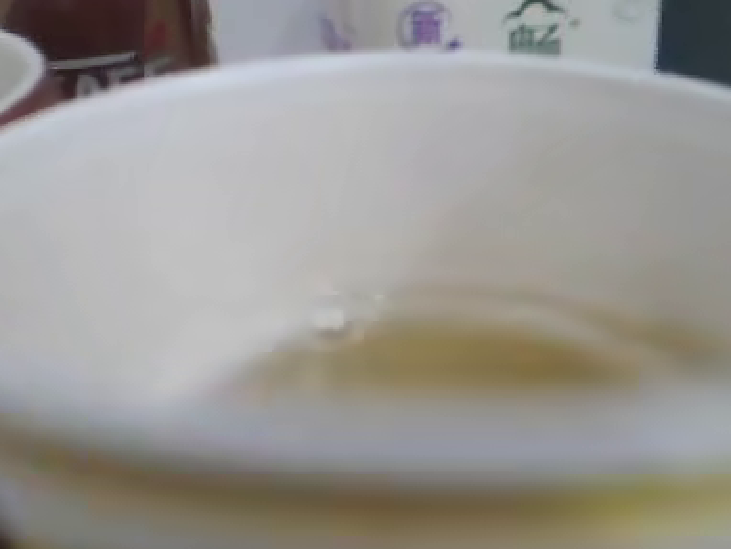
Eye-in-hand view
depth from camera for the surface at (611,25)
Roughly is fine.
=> Approx. 0.16 m.
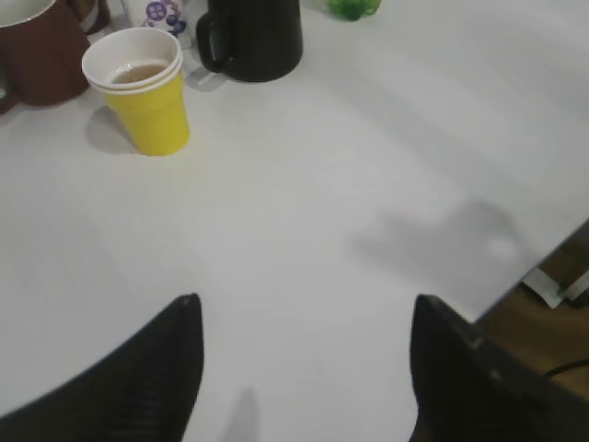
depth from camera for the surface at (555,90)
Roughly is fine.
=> Approx. 0.41 m.
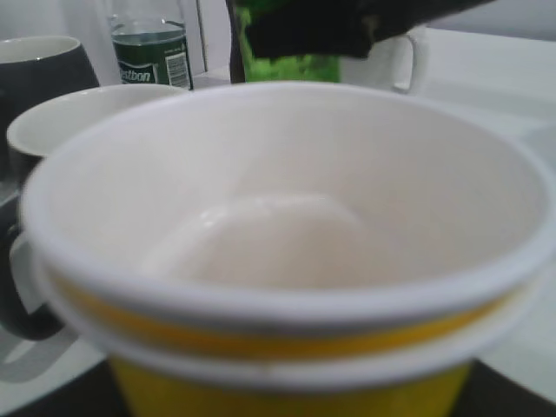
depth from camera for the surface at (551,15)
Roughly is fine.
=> Approx. 0.66 m.
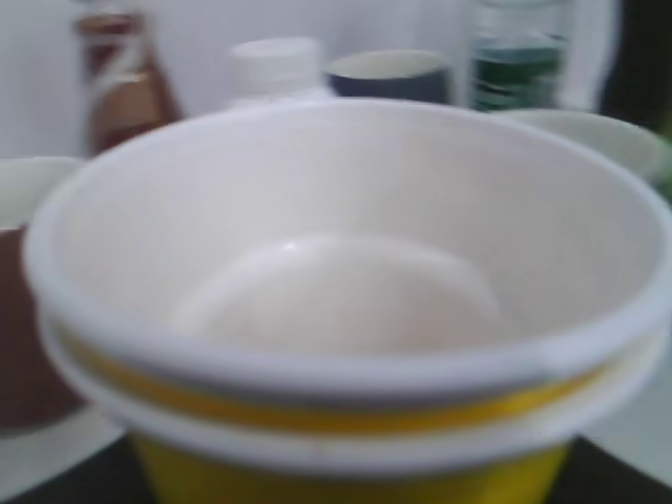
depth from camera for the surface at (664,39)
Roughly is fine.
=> Approx. 0.35 m.
